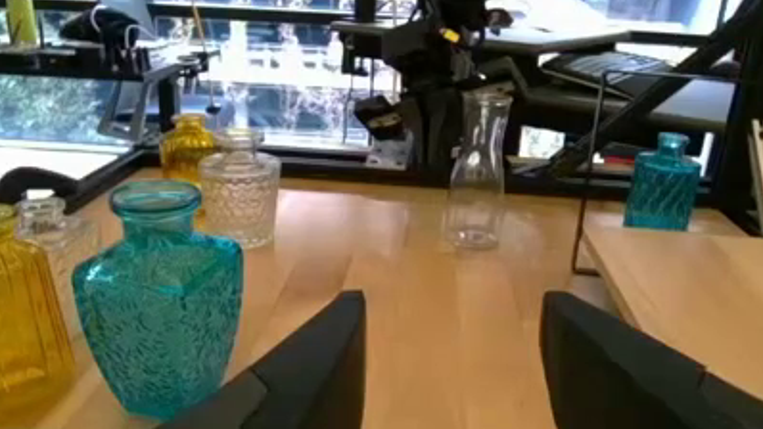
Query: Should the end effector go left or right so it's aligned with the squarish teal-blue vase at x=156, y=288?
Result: left
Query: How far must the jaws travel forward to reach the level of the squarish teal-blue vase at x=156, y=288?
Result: 18.3 cm
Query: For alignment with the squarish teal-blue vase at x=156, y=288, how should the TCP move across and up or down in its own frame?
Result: left by 13.1 cm / down by 9.0 cm
